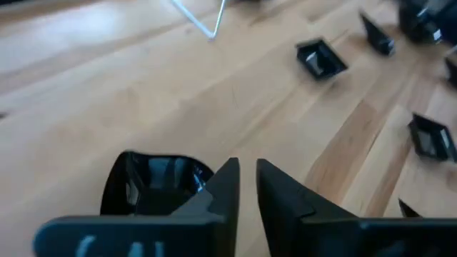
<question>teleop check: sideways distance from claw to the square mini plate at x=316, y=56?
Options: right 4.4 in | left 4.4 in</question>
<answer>right 4.4 in</answer>
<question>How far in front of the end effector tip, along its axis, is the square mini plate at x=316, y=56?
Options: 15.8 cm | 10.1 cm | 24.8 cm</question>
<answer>24.8 cm</answer>
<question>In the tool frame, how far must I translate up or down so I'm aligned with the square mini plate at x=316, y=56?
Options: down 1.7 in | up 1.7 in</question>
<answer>up 1.7 in</answer>
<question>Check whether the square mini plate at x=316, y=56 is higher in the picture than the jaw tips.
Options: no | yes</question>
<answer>yes</answer>
